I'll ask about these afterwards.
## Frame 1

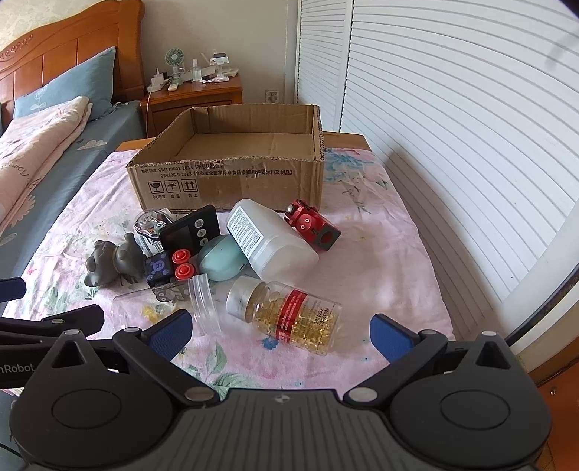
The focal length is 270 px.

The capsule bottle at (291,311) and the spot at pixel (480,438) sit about 0.178 metres from each other.
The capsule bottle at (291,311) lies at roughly 0.207 metres from the camera.
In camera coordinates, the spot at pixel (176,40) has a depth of 1.135 metres.
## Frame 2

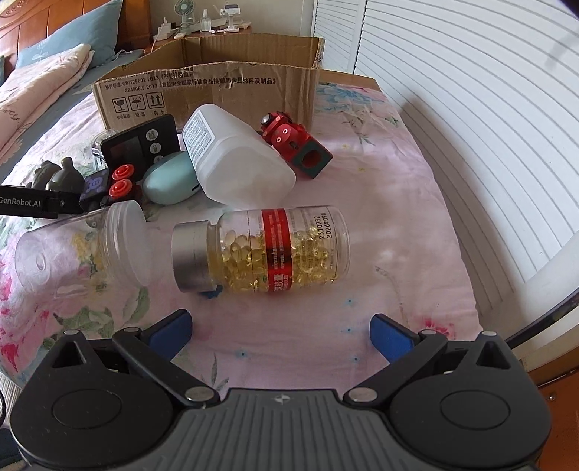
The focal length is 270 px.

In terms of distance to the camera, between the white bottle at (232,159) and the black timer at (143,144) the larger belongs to the black timer.
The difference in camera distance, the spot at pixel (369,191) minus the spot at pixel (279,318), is 0.072 metres.
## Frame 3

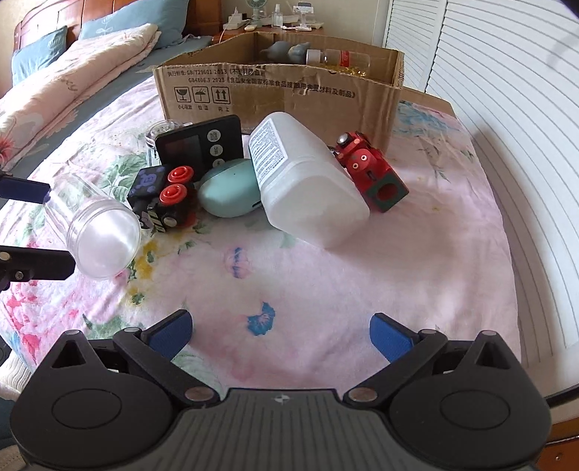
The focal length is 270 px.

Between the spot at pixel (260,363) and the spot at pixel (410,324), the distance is 0.090 metres.
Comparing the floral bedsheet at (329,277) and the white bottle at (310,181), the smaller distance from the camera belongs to the white bottle.
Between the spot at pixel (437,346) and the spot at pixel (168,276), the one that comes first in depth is the spot at pixel (437,346).
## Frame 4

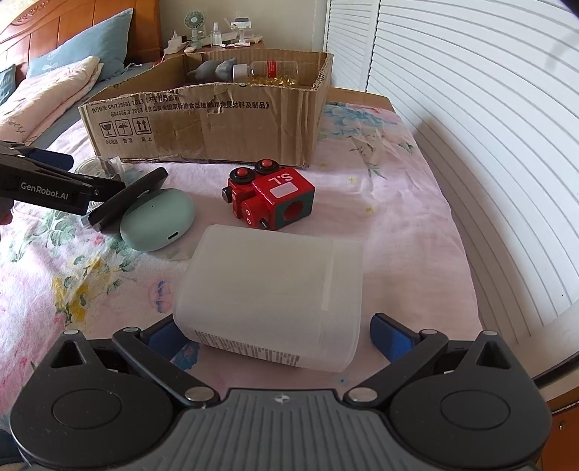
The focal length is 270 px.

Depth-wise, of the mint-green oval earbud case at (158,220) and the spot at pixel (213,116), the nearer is the mint-green oval earbud case at (158,220).
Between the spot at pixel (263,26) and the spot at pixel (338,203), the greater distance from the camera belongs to the spot at pixel (263,26).
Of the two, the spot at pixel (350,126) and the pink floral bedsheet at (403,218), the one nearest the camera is the pink floral bedsheet at (403,218).
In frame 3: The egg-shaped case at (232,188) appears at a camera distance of 0.189 metres.
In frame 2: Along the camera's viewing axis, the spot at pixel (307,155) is 0.219 metres out.
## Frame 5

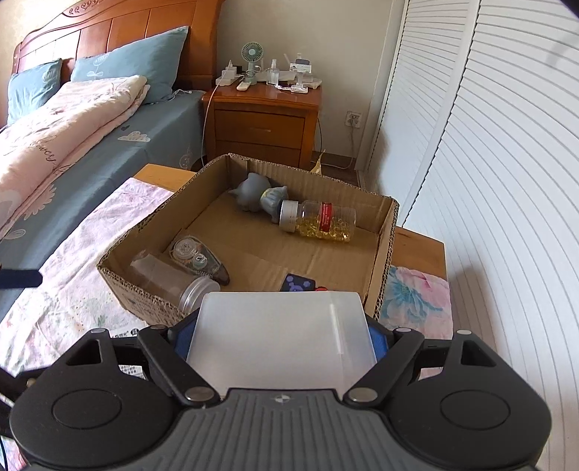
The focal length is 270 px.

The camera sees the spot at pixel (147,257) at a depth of 0.254 metres.
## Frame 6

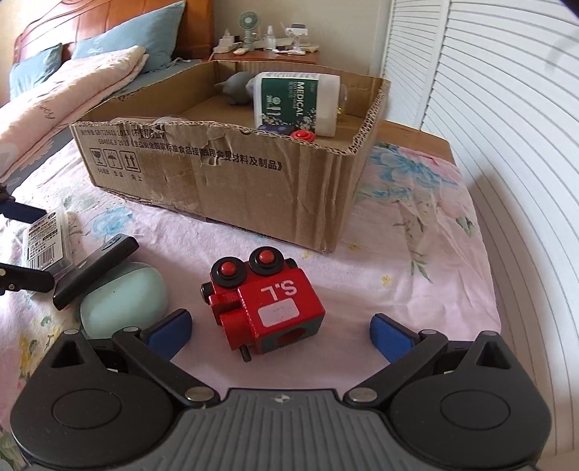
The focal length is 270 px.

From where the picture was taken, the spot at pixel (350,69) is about 1.245 metres away.
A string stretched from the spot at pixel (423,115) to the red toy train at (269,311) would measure 0.708 metres.
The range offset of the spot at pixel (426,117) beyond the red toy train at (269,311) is 0.481 metres.
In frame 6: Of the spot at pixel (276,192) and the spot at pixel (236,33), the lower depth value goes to the spot at pixel (276,192).
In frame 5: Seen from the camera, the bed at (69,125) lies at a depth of 0.610 metres.
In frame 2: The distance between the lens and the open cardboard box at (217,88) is 0.233 metres.
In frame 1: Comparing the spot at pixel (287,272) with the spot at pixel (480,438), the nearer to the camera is the spot at pixel (480,438).
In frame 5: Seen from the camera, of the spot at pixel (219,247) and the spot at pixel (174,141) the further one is the spot at pixel (174,141).
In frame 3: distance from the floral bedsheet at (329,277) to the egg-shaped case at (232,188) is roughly 0.089 metres
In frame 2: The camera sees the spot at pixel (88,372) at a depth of 0.051 metres.
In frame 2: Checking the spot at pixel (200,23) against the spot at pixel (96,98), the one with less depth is the spot at pixel (96,98).
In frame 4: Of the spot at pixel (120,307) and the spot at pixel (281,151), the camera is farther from the spot at pixel (281,151).
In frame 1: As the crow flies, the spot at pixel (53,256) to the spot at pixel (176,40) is 1.408 metres.
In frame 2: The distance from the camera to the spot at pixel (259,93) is 0.236 metres.
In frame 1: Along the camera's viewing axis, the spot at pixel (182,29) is 1.101 metres out.
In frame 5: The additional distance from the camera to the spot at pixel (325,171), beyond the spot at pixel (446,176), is 0.984 metres.
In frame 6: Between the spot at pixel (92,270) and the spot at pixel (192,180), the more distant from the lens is the spot at pixel (192,180).
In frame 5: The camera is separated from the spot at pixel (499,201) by 0.358 metres.
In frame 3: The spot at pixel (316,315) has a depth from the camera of 0.153 metres.
